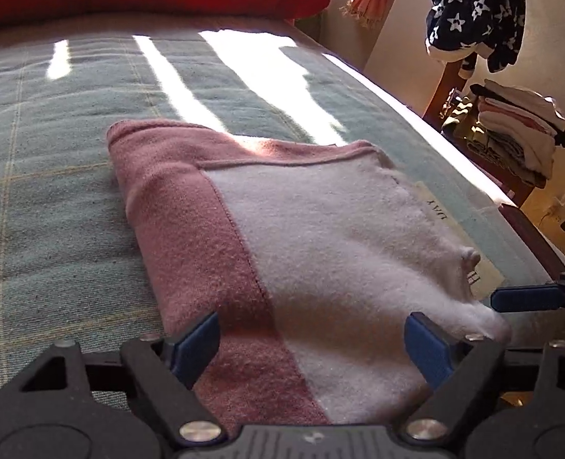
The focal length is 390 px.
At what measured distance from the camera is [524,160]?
87.7cm

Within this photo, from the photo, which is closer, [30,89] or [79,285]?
[79,285]

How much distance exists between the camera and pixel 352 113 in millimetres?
536

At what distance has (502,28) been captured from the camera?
33.11 inches

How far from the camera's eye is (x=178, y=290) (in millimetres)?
211

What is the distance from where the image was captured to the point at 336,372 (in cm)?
20.0

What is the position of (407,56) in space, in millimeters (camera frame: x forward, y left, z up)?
(1646, -588, 830)

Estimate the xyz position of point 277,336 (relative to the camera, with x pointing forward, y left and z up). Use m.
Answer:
(0.202, 0.003, -0.057)

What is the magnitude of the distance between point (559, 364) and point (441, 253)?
199mm

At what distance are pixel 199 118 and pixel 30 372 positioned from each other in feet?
1.21

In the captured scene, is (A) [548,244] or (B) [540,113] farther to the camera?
(B) [540,113]

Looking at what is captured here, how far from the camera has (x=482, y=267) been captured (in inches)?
14.38

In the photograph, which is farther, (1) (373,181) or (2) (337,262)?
(1) (373,181)

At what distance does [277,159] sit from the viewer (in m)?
0.32

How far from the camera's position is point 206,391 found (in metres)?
0.18

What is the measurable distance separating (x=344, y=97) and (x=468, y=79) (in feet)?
2.39

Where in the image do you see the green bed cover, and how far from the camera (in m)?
[6,199], 0.252 m

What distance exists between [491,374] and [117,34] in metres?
0.67
